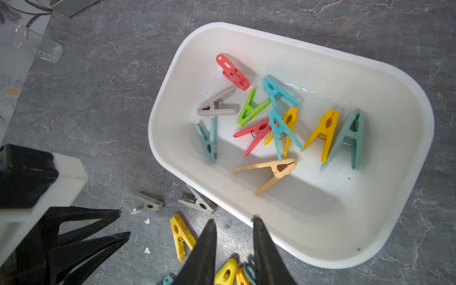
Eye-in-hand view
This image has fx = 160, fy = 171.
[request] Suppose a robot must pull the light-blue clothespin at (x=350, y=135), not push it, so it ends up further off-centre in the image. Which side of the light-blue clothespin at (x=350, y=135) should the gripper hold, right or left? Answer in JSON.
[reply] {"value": "right"}
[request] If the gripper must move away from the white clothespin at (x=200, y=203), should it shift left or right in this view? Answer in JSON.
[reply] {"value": "right"}
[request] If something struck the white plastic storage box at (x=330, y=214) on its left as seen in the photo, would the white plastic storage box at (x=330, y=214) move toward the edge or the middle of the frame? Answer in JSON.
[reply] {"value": "the edge"}
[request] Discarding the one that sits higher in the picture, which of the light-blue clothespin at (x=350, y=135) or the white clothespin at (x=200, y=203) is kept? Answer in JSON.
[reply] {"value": "the white clothespin"}
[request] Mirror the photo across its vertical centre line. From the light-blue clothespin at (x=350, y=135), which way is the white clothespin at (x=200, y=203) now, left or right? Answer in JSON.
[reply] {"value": "right"}
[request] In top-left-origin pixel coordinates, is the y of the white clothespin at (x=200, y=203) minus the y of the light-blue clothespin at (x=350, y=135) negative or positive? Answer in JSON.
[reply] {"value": "positive"}
